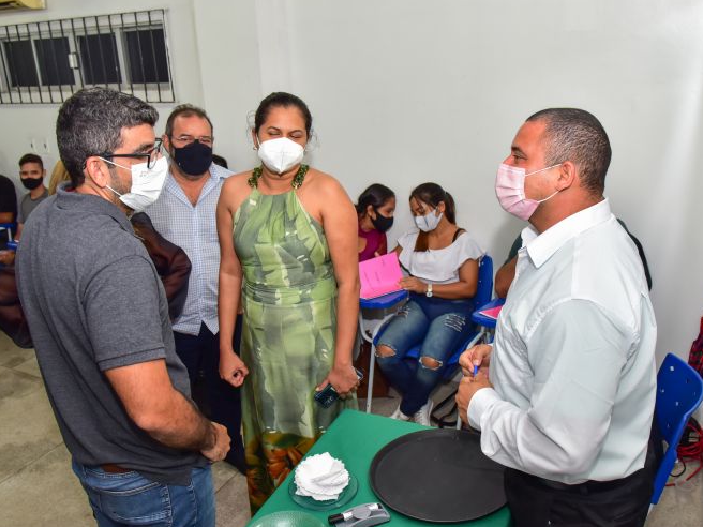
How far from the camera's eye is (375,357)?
10.6 ft

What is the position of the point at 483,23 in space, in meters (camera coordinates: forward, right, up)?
(3.07, 0.73, 1.33)

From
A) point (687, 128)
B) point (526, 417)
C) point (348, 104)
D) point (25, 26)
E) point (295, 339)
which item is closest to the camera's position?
point (526, 417)

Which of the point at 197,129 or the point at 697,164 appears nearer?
the point at 197,129

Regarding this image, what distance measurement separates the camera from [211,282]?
7.72 feet

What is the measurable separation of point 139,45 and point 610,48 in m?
3.36

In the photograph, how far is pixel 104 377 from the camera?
1.21 metres

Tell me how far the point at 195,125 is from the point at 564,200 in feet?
5.37

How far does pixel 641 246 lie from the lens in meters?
2.77

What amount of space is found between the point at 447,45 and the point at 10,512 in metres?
3.30

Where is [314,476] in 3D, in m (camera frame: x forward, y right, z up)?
(1.29, -0.09, -0.50)

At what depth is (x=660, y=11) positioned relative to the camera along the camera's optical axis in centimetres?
268

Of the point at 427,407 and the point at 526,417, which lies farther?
the point at 427,407

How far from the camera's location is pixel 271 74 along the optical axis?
356 cm

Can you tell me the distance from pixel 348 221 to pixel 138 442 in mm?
1021

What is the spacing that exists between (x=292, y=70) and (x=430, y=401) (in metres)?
2.29

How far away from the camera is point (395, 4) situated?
3251mm

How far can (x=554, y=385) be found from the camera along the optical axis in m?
1.01

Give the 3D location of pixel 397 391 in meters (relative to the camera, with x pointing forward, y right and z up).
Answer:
(3.46, 0.28, -0.80)

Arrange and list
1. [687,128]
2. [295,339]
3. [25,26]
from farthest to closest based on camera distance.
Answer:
[25,26] → [687,128] → [295,339]

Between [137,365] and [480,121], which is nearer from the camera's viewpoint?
[137,365]

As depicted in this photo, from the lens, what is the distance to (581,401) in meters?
1.01

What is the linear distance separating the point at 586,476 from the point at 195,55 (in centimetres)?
383
